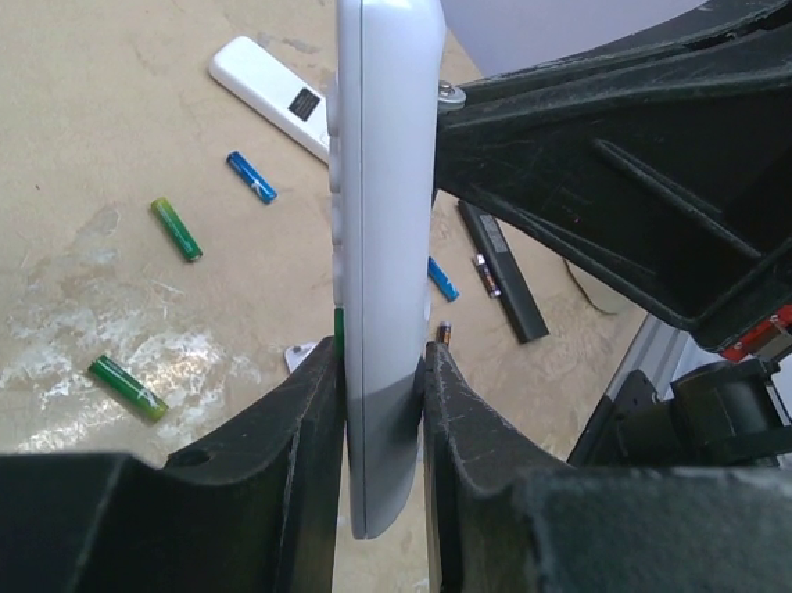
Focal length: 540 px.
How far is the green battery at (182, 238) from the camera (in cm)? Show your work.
Real span ≈ 4.5 cm
Opposite edges: (156, 199), (197, 260)
Span in the image = sqrt((197 - 156)^2 + (260 - 199)^2) = 73 px
Depth = focal length * real span / span in the image = 540 * 4.5 / 73 = 33.3 cm
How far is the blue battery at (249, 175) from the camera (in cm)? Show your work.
Real span ≈ 4.4 cm
Opposite edges: (229, 154), (272, 199)
Span in the image = sqrt((272 - 229)^2 + (199 - 154)^2) = 62 px
Depth = focal length * real span / span in the image = 540 * 4.4 / 62 = 38.3 cm
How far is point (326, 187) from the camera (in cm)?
43.6
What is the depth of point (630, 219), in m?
0.123
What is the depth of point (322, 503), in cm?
10.1
